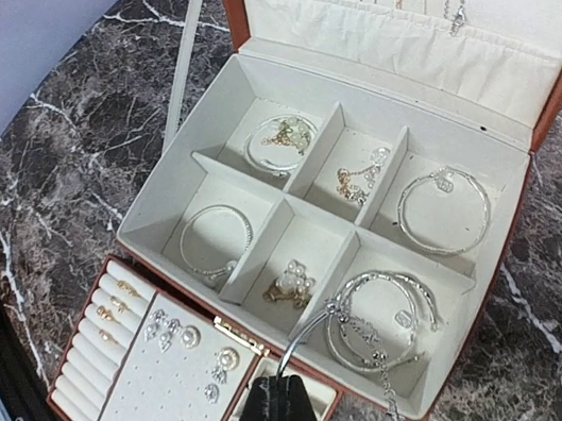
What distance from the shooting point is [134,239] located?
0.817 feet

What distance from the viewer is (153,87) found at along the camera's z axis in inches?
14.20

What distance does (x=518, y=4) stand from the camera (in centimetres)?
13.9

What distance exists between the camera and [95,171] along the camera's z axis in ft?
1.127

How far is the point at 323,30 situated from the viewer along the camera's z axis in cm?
22.6

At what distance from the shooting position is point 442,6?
0.548 feet

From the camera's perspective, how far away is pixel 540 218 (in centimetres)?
22.4

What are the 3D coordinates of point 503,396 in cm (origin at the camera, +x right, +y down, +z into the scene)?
(15.1, 12.6, 19.4)

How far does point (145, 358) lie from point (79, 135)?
26.9 cm

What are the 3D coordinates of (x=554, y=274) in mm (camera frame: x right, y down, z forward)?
(197, 47, 209)

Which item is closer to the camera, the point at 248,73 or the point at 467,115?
the point at 467,115

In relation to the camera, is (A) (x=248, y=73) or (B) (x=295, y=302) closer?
(B) (x=295, y=302)

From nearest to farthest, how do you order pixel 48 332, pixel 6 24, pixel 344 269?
pixel 344 269 → pixel 48 332 → pixel 6 24

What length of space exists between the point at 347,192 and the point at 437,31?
12.9 cm

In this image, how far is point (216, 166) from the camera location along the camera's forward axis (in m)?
0.263

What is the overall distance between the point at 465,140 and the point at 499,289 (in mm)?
105

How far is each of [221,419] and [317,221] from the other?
0.152m

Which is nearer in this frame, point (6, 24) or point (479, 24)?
point (479, 24)

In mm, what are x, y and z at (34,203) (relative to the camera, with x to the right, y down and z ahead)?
(-286, -7, 357)

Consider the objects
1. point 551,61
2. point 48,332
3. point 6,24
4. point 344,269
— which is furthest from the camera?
point 6,24

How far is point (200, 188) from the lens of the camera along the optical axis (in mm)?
295

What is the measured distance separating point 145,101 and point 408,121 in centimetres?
26.8

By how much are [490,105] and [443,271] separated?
0.351 ft
